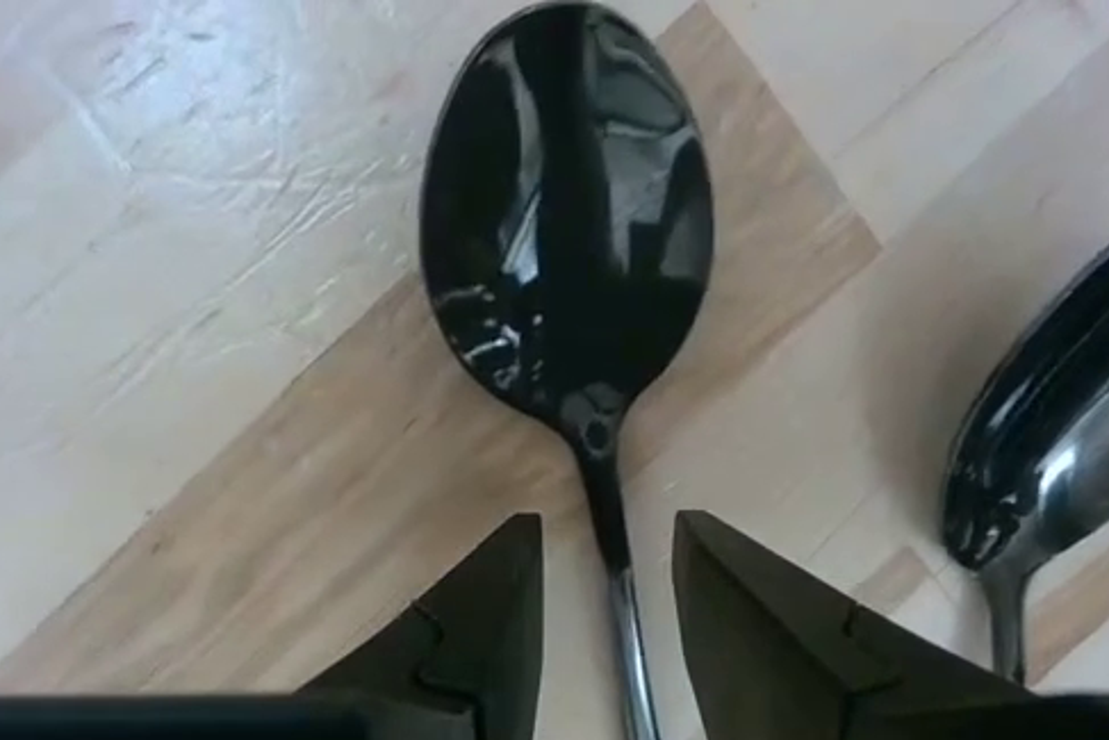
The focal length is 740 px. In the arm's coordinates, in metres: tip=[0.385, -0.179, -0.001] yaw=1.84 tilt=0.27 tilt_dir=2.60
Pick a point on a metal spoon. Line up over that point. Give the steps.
Metal spoon: pixel (1101, 390)
Where the gripper would land: (609, 534)
Offset right in the picture ≈ 0.067 m
Offset up in the picture ≈ 0.023 m
Picture right, in the arm's axes = (cos(yaw), sin(yaw)) = (cos(1.84), sin(1.84)) = (-0.266, 0.964)
Picture up, in the arm's axes = (-sin(yaw), cos(yaw)) = (-0.964, -0.266)
Move = offset right × picture right + offset up × picture up = 0.067 × (-0.266, 0.964) + 0.023 × (-0.964, -0.266) = (-0.040, 0.058) m
New position = tip + move = (0.385, -0.179) + (-0.040, 0.058) = (0.345, -0.121) m
Distance to move = √((-0.040)² + 0.058²) = 0.070 m
Lined up already (within 0.02 m)? 0.070 ≥ 0.02, so no
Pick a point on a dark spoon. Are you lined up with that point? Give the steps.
Dark spoon: pixel (570, 201)
Where the gripper would land: (609, 534)
Offset right in the picture ≈ -0.010 m
Offset up in the picture ≈ 0.048 m
Picture right, in the arm's axes = (cos(yaw), sin(yaw)) = (cos(1.84), sin(1.84)) = (-0.266, 0.964)
Picture up, in the arm's axes = (-sin(yaw), cos(yaw)) = (-0.964, -0.266)
Move = offset right × picture right + offset up × picture up = -0.010 × (-0.266, 0.964) + 0.048 × (-0.964, -0.266) = (-0.044, -0.022) m
New position = tip + move = (0.385, -0.179) + (-0.044, -0.022) = (0.341, -0.201) m
Distance to move = √((-0.044)² + (-0.022)²) = 0.049 m
Lined up (within 0.02 m)? 0.049 ≥ 0.02, so no
